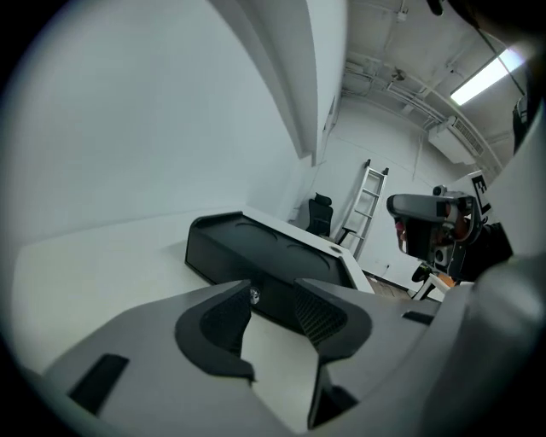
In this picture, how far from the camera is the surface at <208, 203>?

44.9cm.

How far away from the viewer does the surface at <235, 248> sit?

16.2cm.

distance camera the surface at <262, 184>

84.1cm.

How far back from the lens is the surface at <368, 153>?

189.6cm.

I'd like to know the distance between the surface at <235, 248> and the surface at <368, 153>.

280.9cm.

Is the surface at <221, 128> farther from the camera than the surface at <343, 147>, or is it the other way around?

The surface at <343, 147>.

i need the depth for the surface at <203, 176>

37.3cm.

